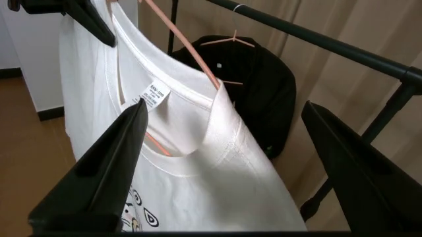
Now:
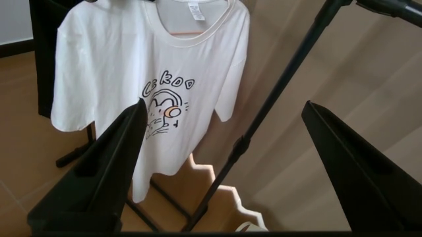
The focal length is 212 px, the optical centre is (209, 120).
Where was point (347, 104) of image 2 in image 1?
out of view
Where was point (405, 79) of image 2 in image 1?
out of view
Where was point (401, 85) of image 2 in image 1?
out of view
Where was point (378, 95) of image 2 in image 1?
out of view
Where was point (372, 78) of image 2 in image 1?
out of view
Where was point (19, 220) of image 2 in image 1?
out of view
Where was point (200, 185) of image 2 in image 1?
out of view
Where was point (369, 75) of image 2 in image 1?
out of view
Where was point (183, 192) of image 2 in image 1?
out of view
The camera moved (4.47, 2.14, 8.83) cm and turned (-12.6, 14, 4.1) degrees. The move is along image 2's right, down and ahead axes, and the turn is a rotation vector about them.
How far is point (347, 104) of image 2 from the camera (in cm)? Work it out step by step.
Same point in image 1: out of view, so can't triangulate
Depth ≈ 69.6 cm
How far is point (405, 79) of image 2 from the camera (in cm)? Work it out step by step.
Same point in image 1: out of view, so can't triangulate
Depth ≈ 56.7 cm
